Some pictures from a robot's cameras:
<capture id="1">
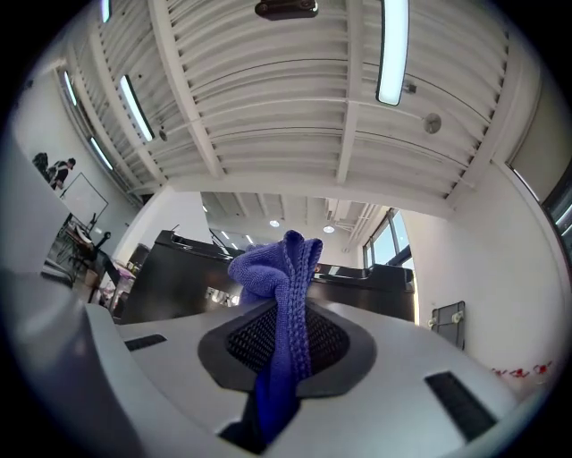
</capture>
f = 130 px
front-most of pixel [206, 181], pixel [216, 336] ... pixel [216, 336]
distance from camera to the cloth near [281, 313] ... 3.3 inches
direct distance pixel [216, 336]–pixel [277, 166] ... 82.9 inches
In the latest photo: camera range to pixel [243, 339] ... 2.4 inches
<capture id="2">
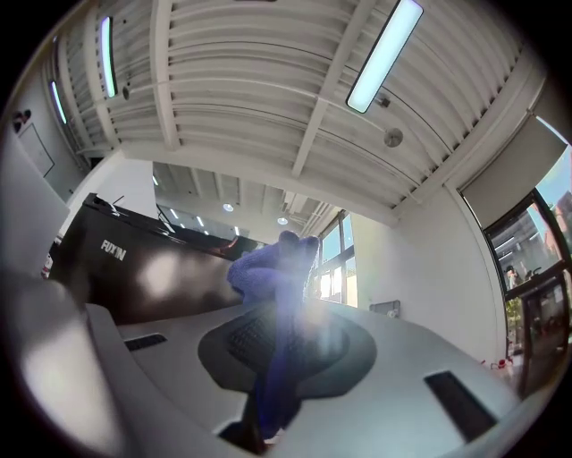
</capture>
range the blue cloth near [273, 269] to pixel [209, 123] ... 85.5 inches
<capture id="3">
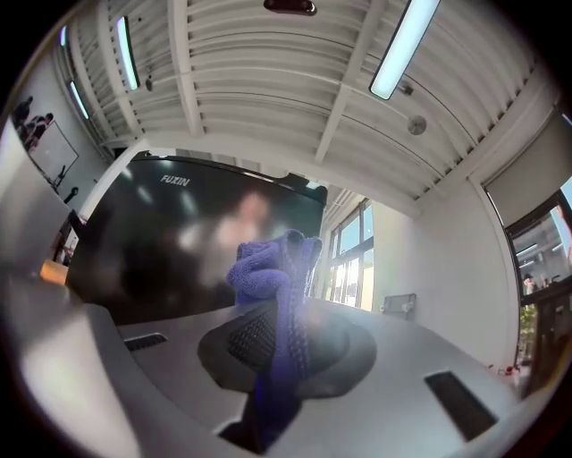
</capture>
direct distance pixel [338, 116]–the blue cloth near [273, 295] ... 65.3 inches
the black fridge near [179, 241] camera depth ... 4.6 inches
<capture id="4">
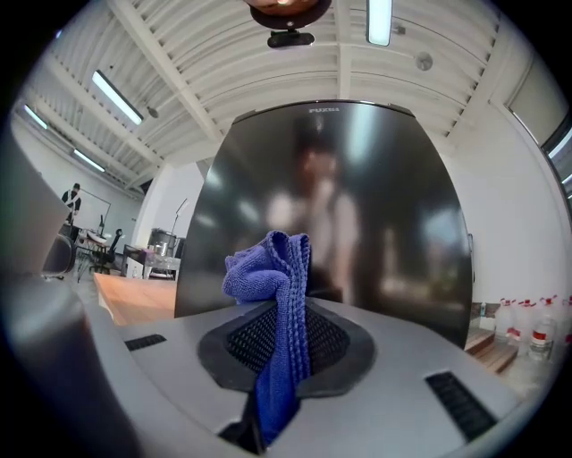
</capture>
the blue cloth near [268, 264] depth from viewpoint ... 4.0 inches
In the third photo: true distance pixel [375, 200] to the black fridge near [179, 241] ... 92.9 inches
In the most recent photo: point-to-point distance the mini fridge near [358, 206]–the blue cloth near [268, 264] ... 4.1 inches
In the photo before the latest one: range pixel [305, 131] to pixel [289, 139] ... 10.3 inches
